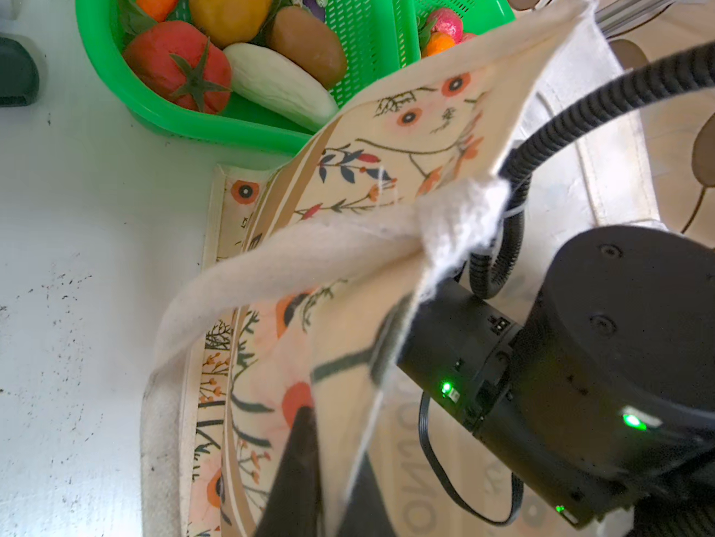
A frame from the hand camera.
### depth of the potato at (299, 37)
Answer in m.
roughly 0.350 m

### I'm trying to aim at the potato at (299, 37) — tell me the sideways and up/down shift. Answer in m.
0.020 m left, 0.076 m up

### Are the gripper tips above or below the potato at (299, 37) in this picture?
below

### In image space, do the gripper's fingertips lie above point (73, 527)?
yes

